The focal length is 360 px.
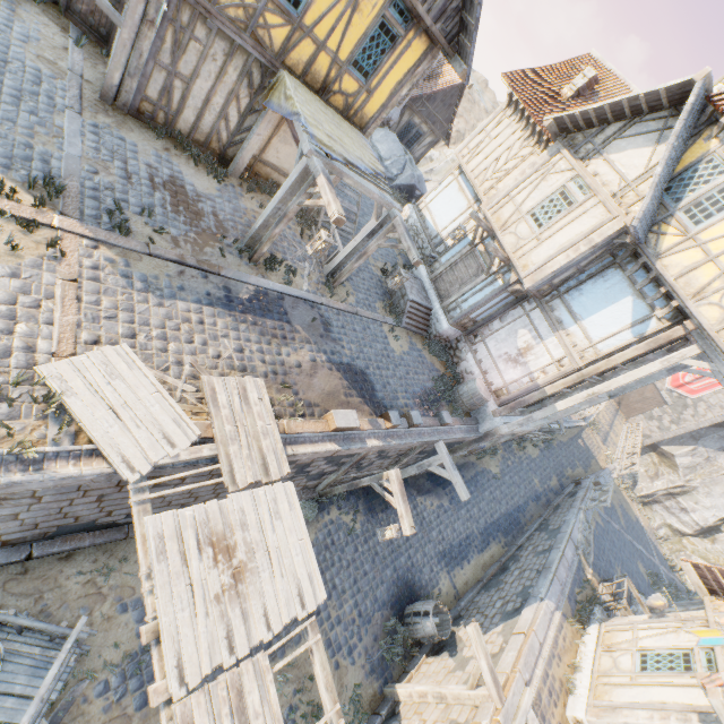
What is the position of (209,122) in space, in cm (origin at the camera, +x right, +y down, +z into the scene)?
(-398, -626, 947)

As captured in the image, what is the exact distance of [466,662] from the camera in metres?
9.55

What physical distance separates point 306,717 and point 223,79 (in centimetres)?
1486

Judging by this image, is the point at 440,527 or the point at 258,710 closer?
the point at 258,710

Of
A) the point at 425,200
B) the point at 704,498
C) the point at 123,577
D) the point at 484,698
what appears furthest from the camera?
the point at 704,498

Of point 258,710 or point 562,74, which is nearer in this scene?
point 258,710

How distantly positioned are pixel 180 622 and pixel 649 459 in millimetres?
47220

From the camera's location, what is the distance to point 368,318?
11.9 metres

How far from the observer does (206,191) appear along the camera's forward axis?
9375mm

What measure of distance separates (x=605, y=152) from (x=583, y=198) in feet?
5.12

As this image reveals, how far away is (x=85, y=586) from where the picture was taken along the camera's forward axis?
21.9 ft

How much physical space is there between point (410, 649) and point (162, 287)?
38.7 ft

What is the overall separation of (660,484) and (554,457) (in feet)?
80.3

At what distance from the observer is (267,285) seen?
9.12 m

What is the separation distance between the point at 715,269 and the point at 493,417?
721 cm

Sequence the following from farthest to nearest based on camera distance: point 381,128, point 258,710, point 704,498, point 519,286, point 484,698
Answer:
point 704,498 → point 381,128 → point 519,286 → point 484,698 → point 258,710

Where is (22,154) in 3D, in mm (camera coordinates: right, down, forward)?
(-5998, -3662, 6387)

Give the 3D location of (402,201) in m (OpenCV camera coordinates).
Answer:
(2.30, -9.15, 20.69)

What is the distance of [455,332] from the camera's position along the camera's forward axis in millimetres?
14125

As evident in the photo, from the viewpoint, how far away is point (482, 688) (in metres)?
7.99

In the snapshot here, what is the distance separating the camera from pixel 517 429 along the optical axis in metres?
13.3

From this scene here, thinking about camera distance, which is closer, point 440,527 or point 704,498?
point 440,527

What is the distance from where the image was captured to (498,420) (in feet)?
42.6
